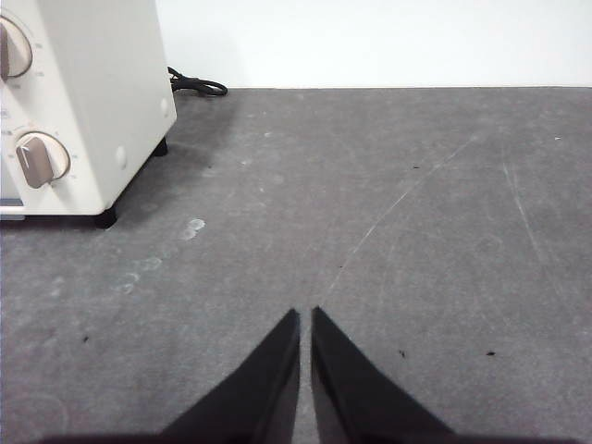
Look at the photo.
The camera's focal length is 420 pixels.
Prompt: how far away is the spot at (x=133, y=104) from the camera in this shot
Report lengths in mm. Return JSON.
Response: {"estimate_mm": 374}

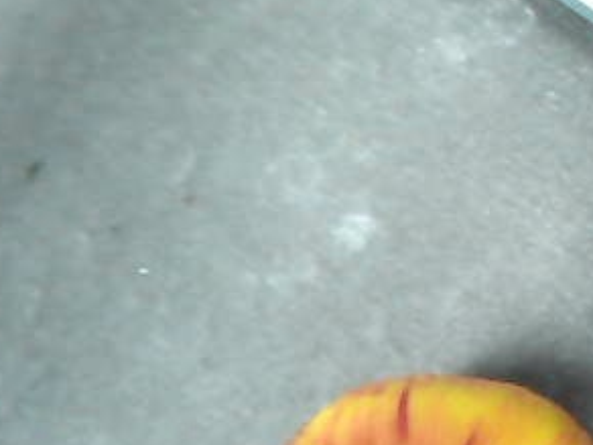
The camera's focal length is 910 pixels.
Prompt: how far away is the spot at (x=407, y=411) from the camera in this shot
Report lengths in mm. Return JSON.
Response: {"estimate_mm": 137}

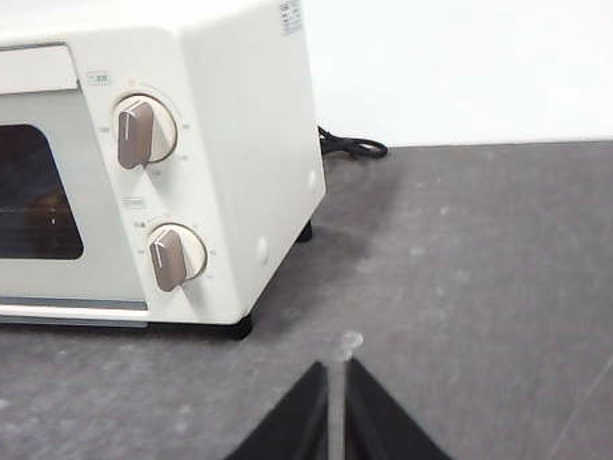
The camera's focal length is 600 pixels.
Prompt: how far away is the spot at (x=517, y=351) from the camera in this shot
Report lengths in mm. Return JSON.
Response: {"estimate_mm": 353}

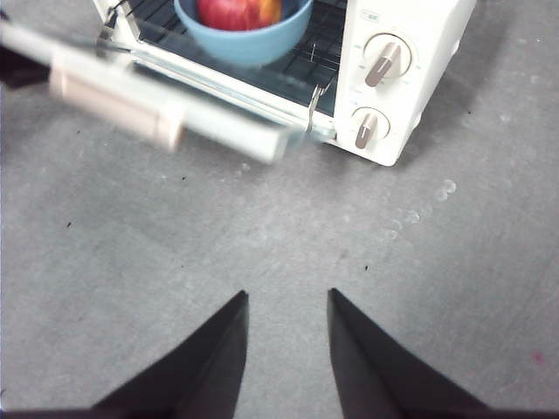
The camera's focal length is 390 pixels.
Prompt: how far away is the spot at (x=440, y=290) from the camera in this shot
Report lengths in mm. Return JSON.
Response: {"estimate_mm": 363}

